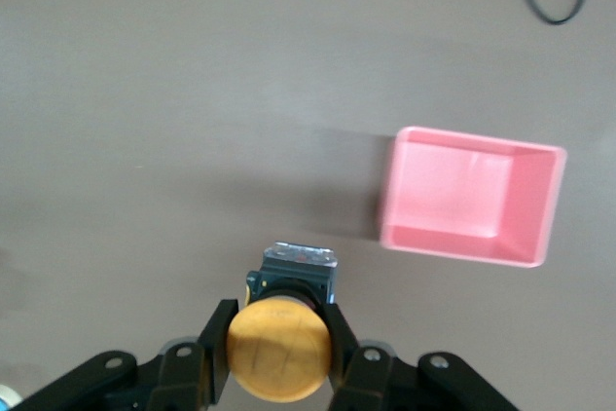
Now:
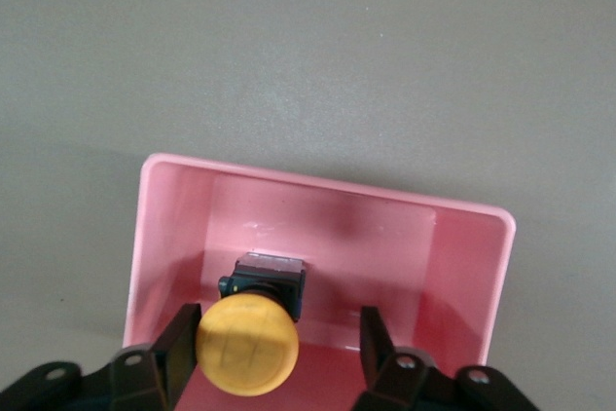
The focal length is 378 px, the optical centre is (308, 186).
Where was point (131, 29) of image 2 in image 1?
[347, 59]
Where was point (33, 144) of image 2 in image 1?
[289, 123]
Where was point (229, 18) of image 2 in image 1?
[401, 54]
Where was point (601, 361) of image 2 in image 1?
[594, 234]
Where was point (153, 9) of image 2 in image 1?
[359, 48]
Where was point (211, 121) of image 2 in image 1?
[391, 109]
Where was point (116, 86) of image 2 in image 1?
[338, 90]
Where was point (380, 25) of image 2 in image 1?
[481, 57]
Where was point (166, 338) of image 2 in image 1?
on the gripper
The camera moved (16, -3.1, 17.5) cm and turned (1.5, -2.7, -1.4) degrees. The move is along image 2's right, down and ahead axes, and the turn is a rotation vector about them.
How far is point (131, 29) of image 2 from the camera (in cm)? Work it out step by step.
Match in image 1: (347, 59)
Lens distortion: small
With the camera's turn undone = (347, 59) rotated by (-1.5, 2.7, 1.4) degrees = (368, 70)
Disparity in x = 368 − 131 = 237 px
Pixels from centre = 368 − 308 = 60 px
Depth = (focal length × move right − pixels from centre × move ahead) ÷ disparity = (378 × 16 − 60 × 17.5) ÷ 237 = (6048 − 1050) ÷ 237 = 4998 ÷ 237 = 21.1 cm
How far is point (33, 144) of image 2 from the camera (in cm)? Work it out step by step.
Match in image 1: (289, 123)
Lens distortion: small
With the camera's turn undone = (289, 123) rotated by (-1.5, 2.7, 1.4) degrees = (308, 133)
Disparity in x = 308 − 33 = 275 px
Pixels from centre = 308 − 308 = 0 px
Depth = (focal length × move right − pixels from centre × move ahead) ÷ disparity = (378 × 16 − 0 × 17.5) ÷ 275 = (6048 − 0) ÷ 275 = 6048 ÷ 275 = 22.0 cm
